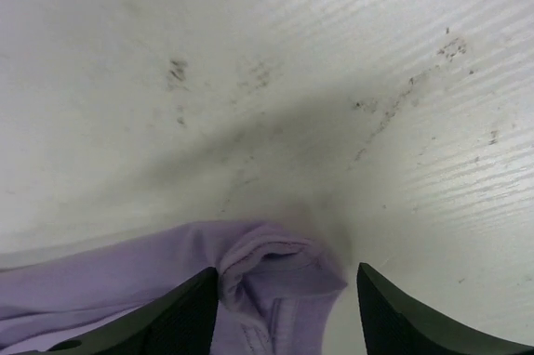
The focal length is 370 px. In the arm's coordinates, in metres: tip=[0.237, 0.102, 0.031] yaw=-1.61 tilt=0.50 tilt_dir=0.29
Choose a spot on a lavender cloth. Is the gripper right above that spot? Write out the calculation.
Lavender cloth: at (280, 283)
Going straight down, the gripper lands at: (291, 263)
Offset right in the image ≈ -0.006 m
Offset up in the image ≈ -0.011 m
Image right, in the arm's axes = (cos(yaw), sin(yaw)) = (cos(-1.61), sin(-1.61)) = (-0.039, -0.999)
Image up, in the arm's axes = (-sin(yaw), cos(yaw)) = (0.999, -0.039)
Move = offset right × image right + offset up × image up = -0.006 × (-0.039, -0.999) + (-0.011) × (0.999, -0.039) = (-0.011, 0.006) m
Goal = tip + move = (0.237, 0.102) + (-0.011, 0.006) = (0.226, 0.108) m
Length of the move = √((-0.011)² + 0.006²) = 0.013 m
Lined up (within 0.02 m)? 0.013 < 0.02, so yes
